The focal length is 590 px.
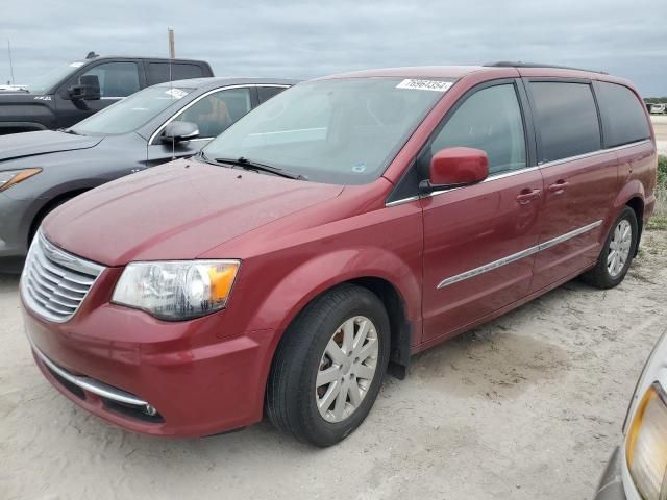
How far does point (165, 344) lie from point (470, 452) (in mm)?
1482

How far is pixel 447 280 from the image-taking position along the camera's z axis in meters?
3.11

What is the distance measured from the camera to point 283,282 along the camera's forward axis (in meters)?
2.39

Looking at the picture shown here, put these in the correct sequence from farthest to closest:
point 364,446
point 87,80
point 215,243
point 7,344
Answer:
point 87,80
point 7,344
point 364,446
point 215,243

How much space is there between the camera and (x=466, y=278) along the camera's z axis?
3229 millimetres

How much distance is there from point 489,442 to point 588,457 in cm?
44

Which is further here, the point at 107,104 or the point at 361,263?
the point at 107,104

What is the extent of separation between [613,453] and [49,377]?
2.32 metres

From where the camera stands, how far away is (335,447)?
276cm

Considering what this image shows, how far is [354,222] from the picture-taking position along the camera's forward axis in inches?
104

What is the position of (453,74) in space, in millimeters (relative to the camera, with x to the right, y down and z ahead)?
(682, -995, 3369)

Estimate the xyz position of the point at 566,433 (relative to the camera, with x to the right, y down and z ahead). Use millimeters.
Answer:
(1135, 896, 2898)

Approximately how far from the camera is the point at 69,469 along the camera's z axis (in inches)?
101

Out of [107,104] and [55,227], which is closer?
[55,227]

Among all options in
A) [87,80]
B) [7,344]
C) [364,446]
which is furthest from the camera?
[87,80]

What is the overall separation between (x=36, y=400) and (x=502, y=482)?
232 centimetres

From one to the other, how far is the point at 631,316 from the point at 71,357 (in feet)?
12.6

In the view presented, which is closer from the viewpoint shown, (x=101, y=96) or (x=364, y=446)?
(x=364, y=446)

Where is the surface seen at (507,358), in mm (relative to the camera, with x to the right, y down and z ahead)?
(1067, 670, 3658)

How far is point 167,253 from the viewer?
2314 millimetres

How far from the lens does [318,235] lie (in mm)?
2510

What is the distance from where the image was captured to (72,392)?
2.56m

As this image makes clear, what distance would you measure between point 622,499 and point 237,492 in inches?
60.8
